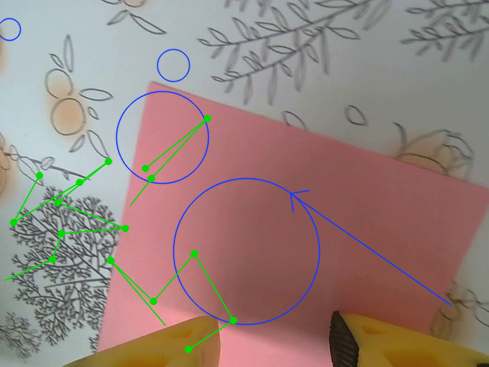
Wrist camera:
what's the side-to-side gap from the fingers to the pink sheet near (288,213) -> Right by 3 millimeters.
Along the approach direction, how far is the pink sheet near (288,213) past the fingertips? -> 12 millimeters.
